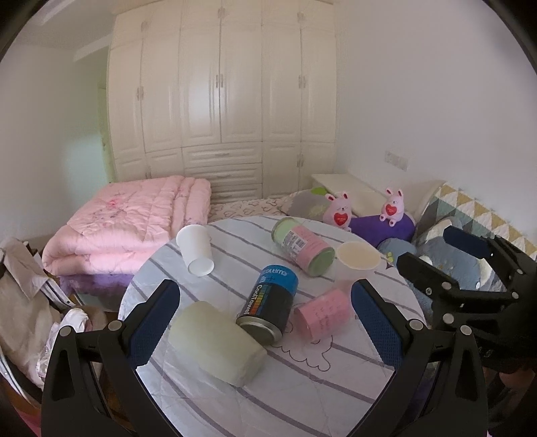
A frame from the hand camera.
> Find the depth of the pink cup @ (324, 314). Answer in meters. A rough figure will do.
~0.24 meters
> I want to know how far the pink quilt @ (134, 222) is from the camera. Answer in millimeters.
~881 millimeters
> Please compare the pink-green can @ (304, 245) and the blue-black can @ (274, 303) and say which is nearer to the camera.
The blue-black can
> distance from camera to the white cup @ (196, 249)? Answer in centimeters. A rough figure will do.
~36 centimeters
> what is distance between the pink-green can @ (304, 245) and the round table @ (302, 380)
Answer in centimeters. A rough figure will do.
~23 centimeters
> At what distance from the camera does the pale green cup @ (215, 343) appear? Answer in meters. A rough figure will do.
~0.19 meters
